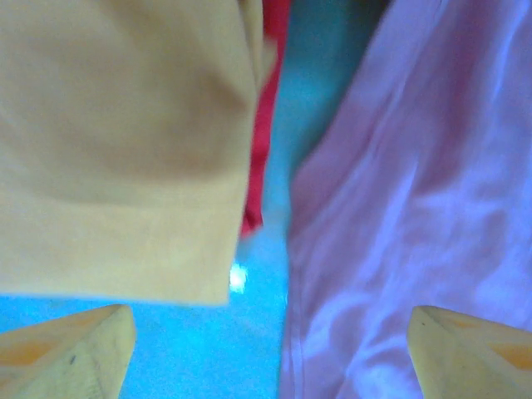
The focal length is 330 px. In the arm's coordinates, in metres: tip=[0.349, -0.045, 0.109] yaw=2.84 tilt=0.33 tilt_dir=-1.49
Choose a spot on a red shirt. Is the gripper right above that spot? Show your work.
Red shirt: at (259, 158)
Going straight down, the gripper lands at: (291, 218)
Gap right in the image ~ -0.015 m
Gap up in the image ~ 0.035 m
Image right, in the arm's axes = (cos(yaw), sin(yaw)) = (cos(2.84), sin(2.84)) = (-0.955, 0.297)
Image up, in the arm's axes = (-sin(yaw), cos(yaw)) = (-0.297, -0.955)
Move = gap right * image right + gap up * image up = -0.015 * (-0.955, 0.297) + 0.035 * (-0.297, -0.955) = (0.004, -0.038) m
Goal = tip + move = (0.349, -0.045) + (0.004, -0.038) = (0.353, -0.083) m
Length of the move = sqrt(0.004**2 + (-0.038)**2) = 0.038 m
Lined up (within 0.02 m)? 0.038 >= 0.02, so no
